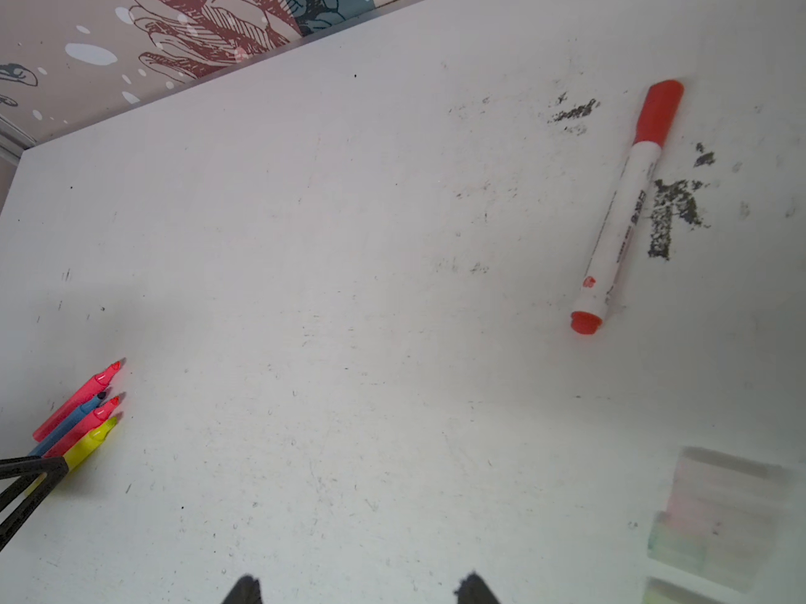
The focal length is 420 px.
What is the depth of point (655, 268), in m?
0.228
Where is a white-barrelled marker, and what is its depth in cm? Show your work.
Position in the image: (625, 206)
Endpoints: (580, 334), (669, 80)
Span in the image = √((669 − 580)² + (334 − 80)²) = 269 px
Actual span ≈ 14.8 cm
Distance = focal length × actual span ÷ span in the image = 420 × 14.8 ÷ 269 = 23.1 cm
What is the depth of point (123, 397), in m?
0.393
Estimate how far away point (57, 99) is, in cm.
59.3
